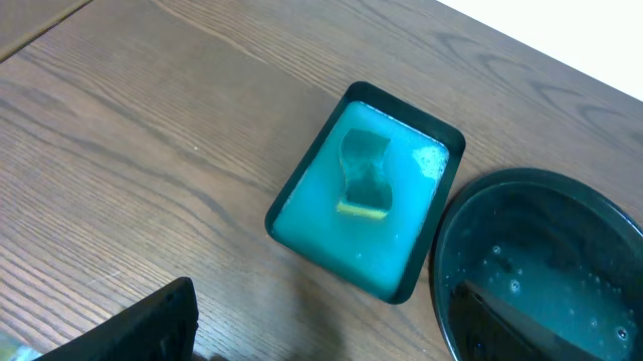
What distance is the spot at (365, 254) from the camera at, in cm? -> I'd estimate 41.0 centimetres.
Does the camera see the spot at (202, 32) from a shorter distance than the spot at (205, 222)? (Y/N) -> N
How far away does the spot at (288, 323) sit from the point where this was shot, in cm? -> Close to 36.6 centimetres.
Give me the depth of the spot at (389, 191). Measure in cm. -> 43.0 centimetres, roughly.
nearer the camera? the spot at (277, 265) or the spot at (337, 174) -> The spot at (277, 265), it seems.
